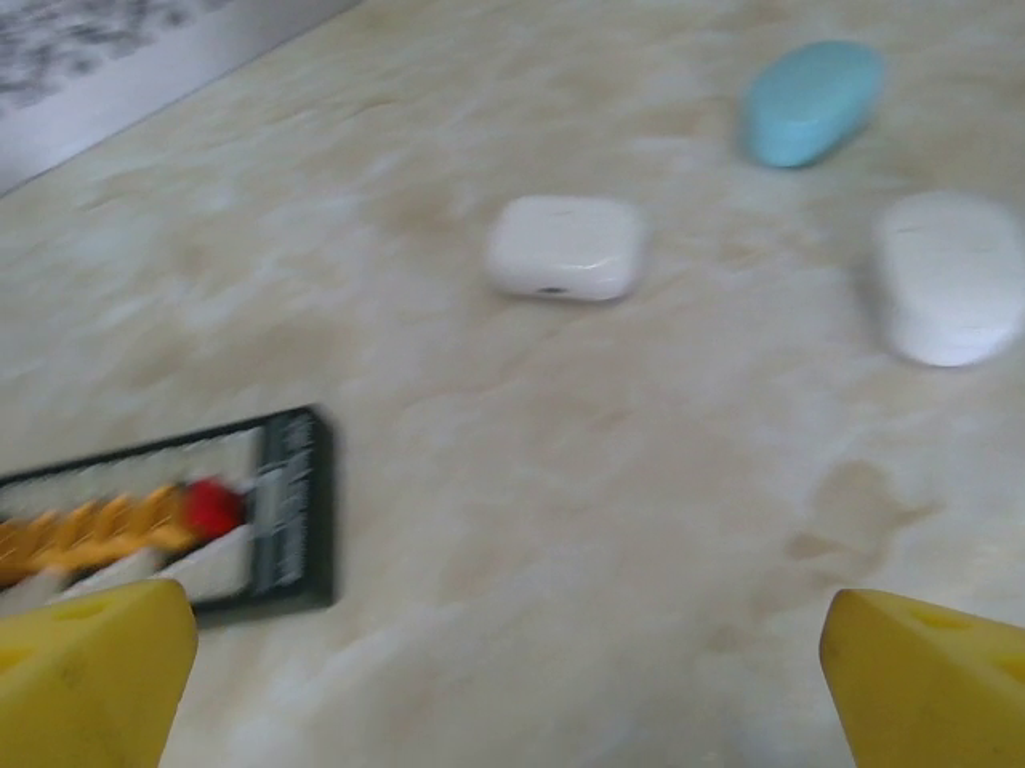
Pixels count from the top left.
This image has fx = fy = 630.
<question>What is the length of the pale blue oval charging case at column 809, row 103 at its widest or tallest, whichever is longer? A rough figure will do. Answer in a sentence.</question>
<answer>I make the pale blue oval charging case at column 809, row 103 about 61 mm.</answer>
<question>camera to the round white plastic charging case at column 948, row 247 distance pls
A rough figure will do. Answer in a sentence.</question>
<answer>The camera is 194 mm from the round white plastic charging case at column 948, row 247.</answer>
<question>Where along the depth axis is the pale blue oval charging case at column 809, row 103, counting from the camera? A rough figure will do. Tell me briefly.</question>
<answer>The depth is 244 mm.</answer>
